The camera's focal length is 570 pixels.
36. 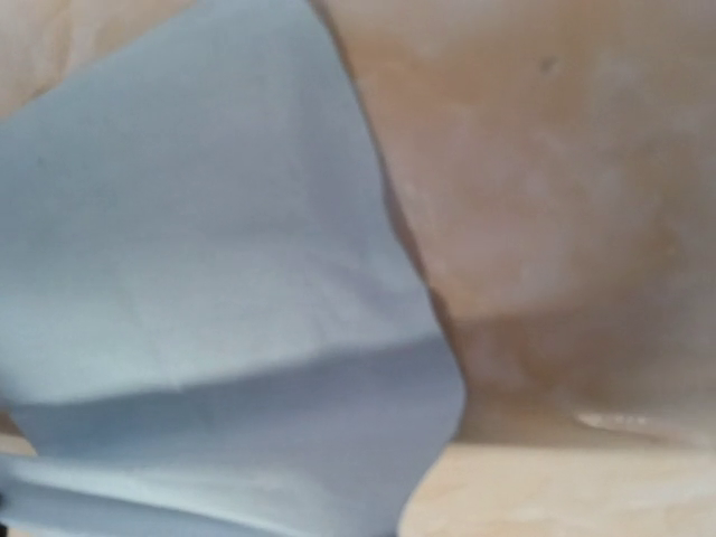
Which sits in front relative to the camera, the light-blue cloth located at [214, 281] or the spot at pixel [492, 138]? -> spot at pixel [492, 138]
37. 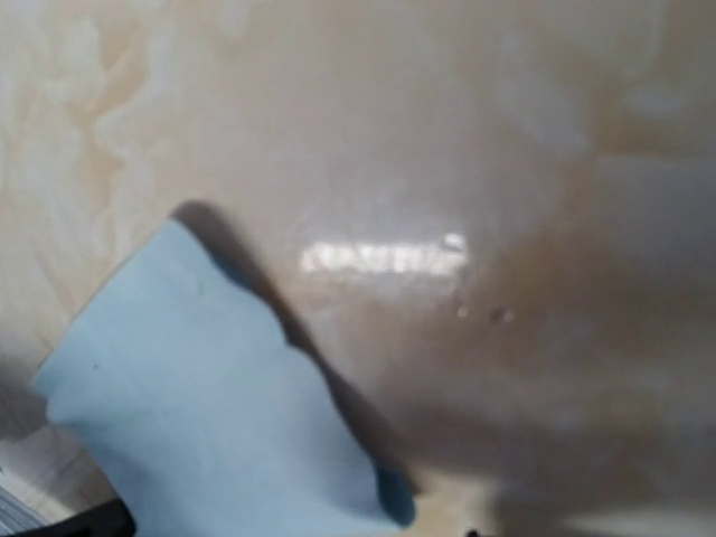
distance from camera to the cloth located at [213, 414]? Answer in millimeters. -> 120
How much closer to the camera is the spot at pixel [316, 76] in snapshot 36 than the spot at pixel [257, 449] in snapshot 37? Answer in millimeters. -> 31
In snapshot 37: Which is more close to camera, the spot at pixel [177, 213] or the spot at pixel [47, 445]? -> spot at pixel [177, 213]
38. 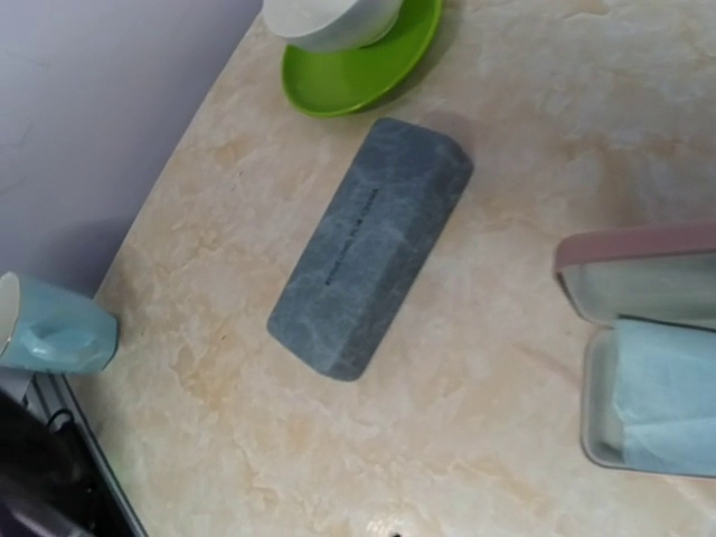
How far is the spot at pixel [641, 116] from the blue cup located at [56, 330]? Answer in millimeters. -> 473
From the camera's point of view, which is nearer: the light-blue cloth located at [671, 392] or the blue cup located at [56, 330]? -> light-blue cloth
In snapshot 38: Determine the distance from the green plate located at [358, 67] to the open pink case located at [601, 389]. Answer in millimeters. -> 298
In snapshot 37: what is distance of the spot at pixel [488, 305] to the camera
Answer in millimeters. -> 75
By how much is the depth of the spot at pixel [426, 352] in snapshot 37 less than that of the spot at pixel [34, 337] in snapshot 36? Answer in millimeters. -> 48
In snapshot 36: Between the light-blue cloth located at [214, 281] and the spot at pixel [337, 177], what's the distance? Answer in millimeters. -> 34
